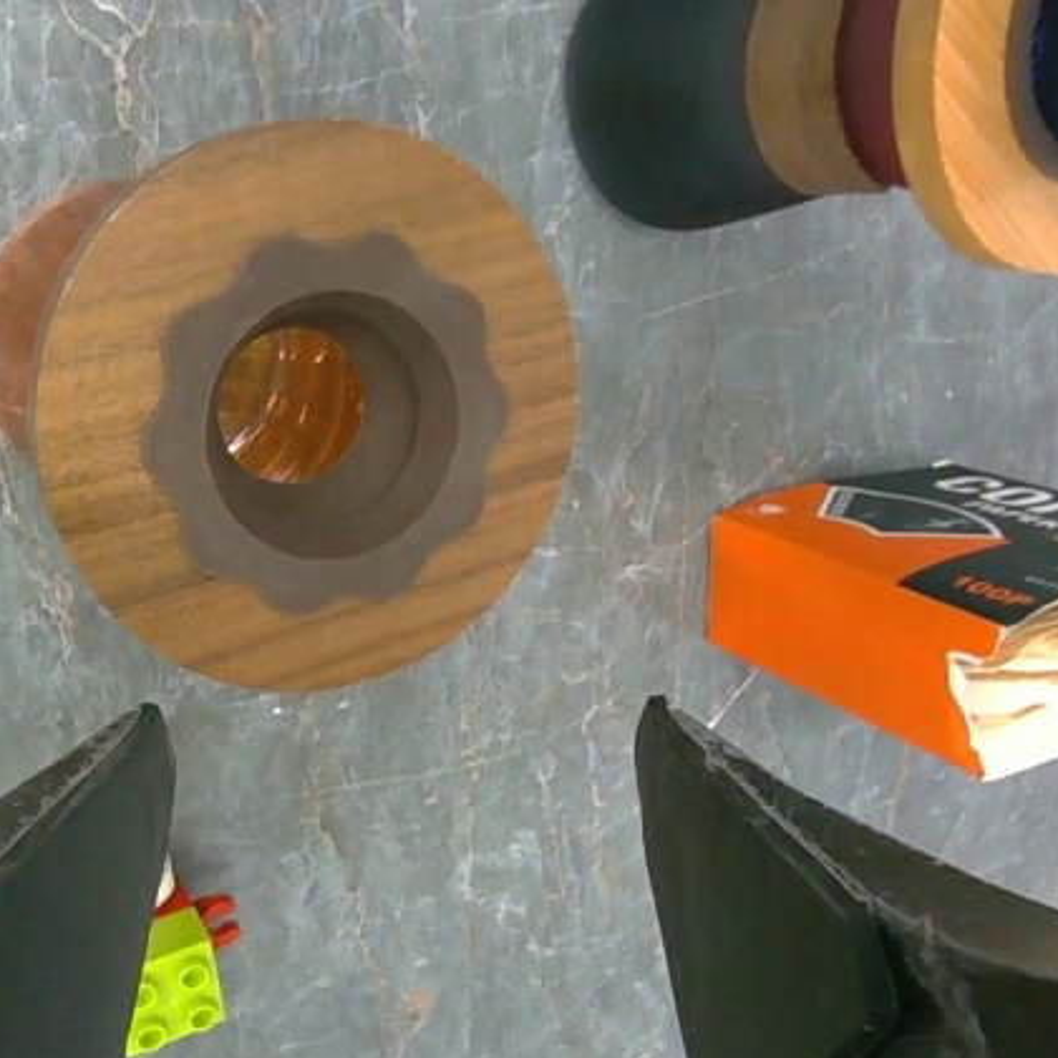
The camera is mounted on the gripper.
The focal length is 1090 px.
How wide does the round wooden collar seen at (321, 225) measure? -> 9.8cm
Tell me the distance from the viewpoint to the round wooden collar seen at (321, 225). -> 17.7cm
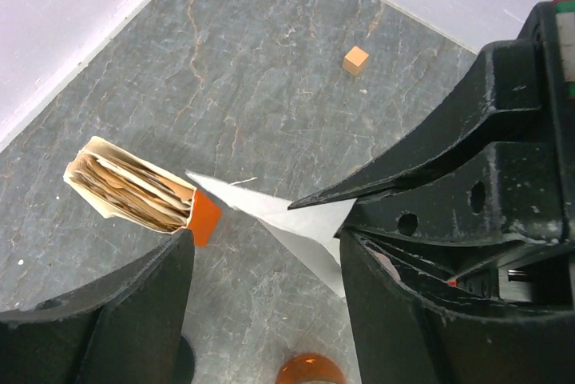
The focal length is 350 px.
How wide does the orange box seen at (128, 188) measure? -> 6.2cm
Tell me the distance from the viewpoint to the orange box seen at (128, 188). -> 36.3cm
